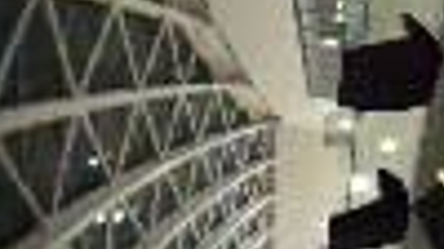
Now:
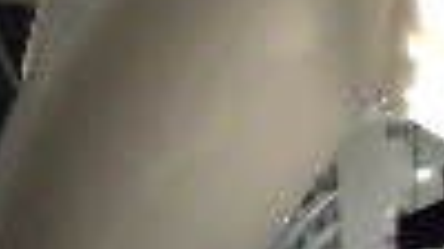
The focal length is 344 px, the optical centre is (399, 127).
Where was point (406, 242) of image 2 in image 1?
[339, 242]
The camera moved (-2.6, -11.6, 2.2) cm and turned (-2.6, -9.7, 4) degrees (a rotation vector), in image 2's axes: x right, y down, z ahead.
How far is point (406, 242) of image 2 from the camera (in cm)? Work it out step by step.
In image 1: (339, 242)
Lens distortion: too large to triangulate
Estimated depth ≈ 332.5 cm
